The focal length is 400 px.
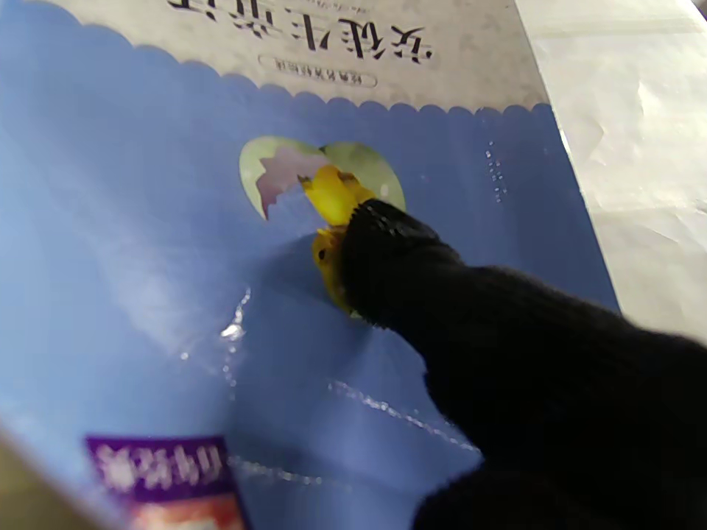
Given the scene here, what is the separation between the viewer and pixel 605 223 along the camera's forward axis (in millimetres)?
548

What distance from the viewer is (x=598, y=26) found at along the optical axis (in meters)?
0.713

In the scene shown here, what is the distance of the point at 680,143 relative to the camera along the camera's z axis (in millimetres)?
617

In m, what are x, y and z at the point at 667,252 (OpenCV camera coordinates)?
(0.410, -0.016, 0.536)

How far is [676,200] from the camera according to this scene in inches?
22.50

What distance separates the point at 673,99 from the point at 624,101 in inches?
3.39

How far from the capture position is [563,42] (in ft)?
2.266

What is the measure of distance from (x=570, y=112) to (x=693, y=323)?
0.338 metres

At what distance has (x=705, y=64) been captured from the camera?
0.689 m

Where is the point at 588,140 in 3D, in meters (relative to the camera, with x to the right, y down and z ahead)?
(0.348, -0.185, 0.605)

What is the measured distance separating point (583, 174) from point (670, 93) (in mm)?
250

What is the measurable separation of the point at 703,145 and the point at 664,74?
0.479ft

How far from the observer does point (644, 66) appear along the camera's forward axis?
0.677 m

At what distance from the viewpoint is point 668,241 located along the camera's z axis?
543mm

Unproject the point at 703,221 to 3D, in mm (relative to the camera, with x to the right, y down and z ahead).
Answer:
(475, -59, 557)

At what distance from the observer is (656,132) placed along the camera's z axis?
624mm
